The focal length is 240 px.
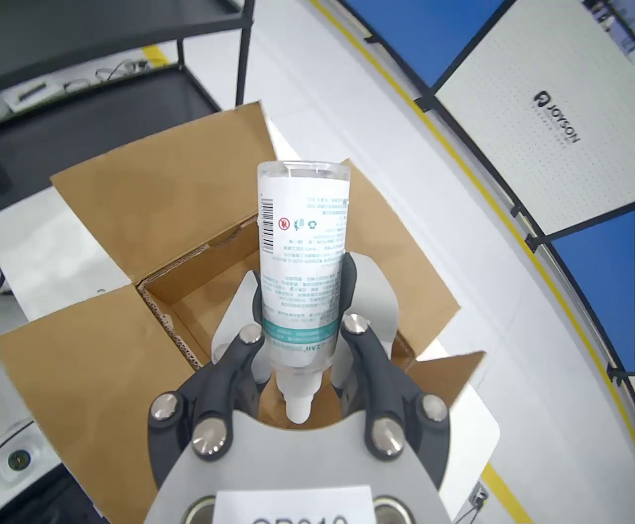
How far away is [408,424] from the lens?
2.70 inches

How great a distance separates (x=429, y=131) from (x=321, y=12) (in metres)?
1.416

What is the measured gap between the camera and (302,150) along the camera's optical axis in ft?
4.497

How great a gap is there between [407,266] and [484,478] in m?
1.578

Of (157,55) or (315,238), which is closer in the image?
(315,238)

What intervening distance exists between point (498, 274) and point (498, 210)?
0.596m

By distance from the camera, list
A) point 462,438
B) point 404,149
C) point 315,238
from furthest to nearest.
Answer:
point 404,149, point 462,438, point 315,238

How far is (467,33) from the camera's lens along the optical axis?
58.21 inches

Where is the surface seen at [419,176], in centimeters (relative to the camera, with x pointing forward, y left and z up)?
(163.5, -79.8, 62.5)

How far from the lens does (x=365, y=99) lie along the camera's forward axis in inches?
66.91

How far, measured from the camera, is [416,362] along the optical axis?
32.9 cm

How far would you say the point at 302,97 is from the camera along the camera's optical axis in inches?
59.06

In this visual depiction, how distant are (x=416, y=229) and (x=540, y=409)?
139.9 centimetres

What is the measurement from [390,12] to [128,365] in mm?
2772

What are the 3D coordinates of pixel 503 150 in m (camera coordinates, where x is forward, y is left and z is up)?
(1.722, -1.529, 0.902)

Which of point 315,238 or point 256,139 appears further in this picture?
point 256,139

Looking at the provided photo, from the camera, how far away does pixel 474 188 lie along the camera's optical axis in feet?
5.955

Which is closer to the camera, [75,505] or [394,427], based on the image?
[394,427]

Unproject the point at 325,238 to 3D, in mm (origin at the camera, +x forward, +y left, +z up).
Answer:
(102, -8, 11)

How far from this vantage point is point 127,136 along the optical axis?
0.708 m

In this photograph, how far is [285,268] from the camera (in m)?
0.105

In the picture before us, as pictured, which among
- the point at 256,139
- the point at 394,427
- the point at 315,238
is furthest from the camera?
the point at 256,139

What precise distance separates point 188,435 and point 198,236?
0.254 meters
